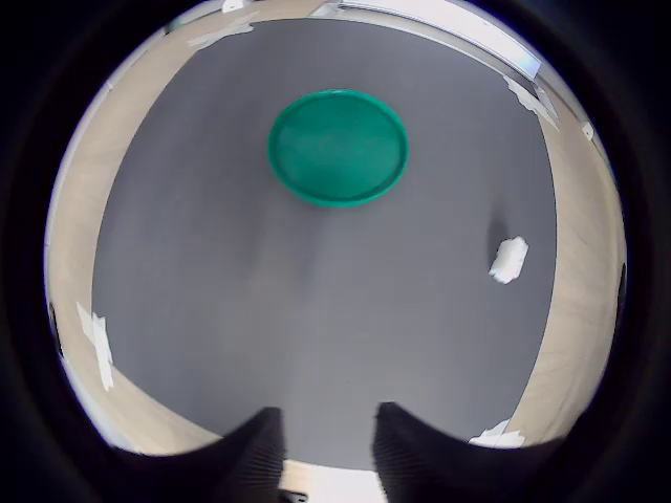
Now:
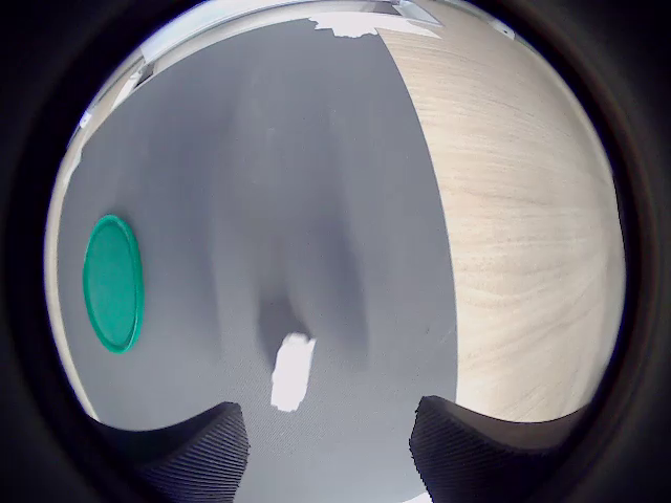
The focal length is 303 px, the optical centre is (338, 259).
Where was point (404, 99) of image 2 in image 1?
[546, 160]
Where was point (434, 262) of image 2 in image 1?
[551, 240]
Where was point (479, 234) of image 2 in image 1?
[564, 238]
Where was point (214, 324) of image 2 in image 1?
[463, 219]
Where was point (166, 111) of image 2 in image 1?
[421, 70]
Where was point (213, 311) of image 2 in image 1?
[464, 211]
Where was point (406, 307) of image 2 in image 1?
[541, 255]
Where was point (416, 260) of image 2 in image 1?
[546, 235]
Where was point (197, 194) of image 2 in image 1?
[462, 142]
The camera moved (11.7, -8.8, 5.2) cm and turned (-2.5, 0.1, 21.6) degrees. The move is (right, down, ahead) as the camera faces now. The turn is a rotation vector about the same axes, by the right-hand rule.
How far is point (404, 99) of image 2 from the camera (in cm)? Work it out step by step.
Match in image 1: (546, 160)
Lens distortion: too large to triangulate
Depth by eye ≈ 12.6 cm
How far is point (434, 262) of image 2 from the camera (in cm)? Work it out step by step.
Match in image 1: (551, 240)
Lens distortion: too large to triangulate
Depth by eye ≈ 12.0 cm
